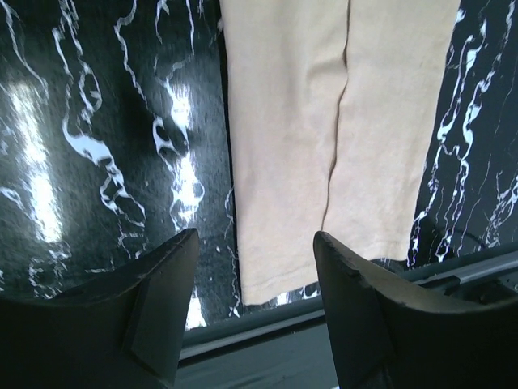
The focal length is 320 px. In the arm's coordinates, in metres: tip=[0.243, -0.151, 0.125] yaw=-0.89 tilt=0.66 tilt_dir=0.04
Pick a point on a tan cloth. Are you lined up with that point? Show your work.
Tan cloth: pixel (322, 88)
Spot straight below the gripper: (196, 176)
Offset right in the picture ~ 0.108 m
Offset up in the picture ~ 0.066 m
Picture right, in the arm's axes = (cos(yaw), sin(yaw)) = (cos(-0.89), sin(-0.89)) = (0.629, -0.777)
Picture up, in the arm's axes = (-sin(yaw), cos(yaw)) = (0.777, 0.629)
Move = offset right * picture right + offset up * picture up = 0.108 * (0.629, -0.777) + 0.066 * (0.777, 0.629) = (0.119, -0.042) m
New position = tip + move = (0.243, -0.151) + (0.119, -0.042) = (0.362, -0.193) m
Distance to move = sqrt(0.119**2 + (-0.042)**2) = 0.126 m
Lined up (within 0.02 m)? 0.126 >= 0.02, so no
